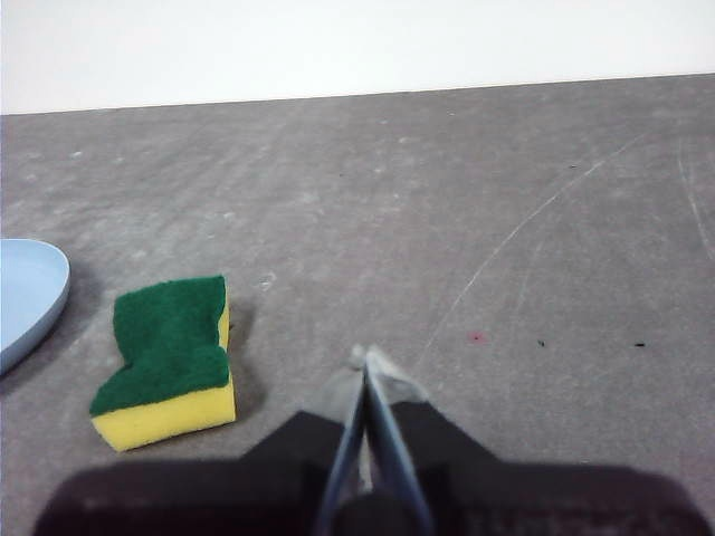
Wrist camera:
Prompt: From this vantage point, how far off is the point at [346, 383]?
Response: 0.108 meters.

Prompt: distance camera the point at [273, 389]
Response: 0.289 meters.

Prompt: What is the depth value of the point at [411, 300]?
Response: 0.342 meters.

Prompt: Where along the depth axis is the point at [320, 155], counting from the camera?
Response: 0.579 meters.

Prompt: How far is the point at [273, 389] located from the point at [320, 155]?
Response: 0.352 meters.

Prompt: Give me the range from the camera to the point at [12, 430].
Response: 0.282 meters.

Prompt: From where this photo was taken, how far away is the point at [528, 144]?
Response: 0.543 meters.

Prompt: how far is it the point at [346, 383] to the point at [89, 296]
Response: 0.347 meters.

